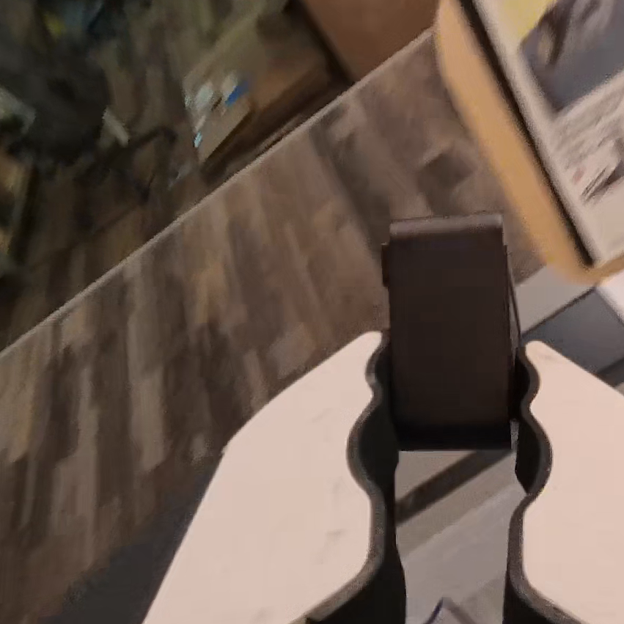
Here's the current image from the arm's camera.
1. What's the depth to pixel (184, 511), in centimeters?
8.8
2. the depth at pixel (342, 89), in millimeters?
2869
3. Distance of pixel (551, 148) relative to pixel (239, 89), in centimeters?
288.7
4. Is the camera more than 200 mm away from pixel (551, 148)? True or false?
true
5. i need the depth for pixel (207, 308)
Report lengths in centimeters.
246.6
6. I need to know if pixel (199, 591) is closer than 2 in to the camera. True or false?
false
